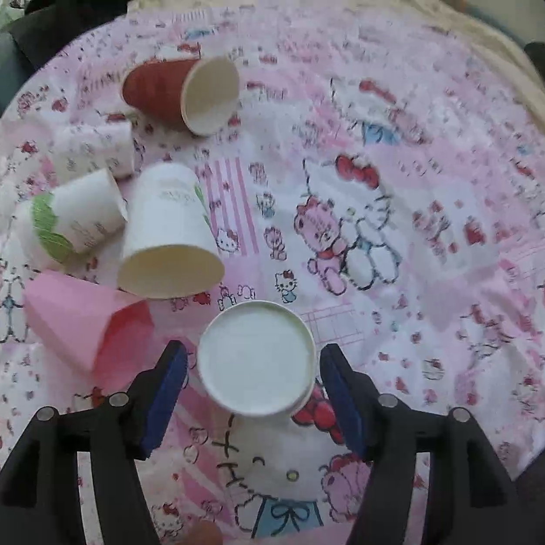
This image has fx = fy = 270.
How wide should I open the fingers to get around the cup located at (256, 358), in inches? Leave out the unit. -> 2.1
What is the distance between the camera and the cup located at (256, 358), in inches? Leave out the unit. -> 4.5
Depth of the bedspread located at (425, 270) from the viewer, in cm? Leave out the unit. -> 19.9
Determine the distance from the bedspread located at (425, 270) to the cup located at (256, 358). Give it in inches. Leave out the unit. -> 6.9
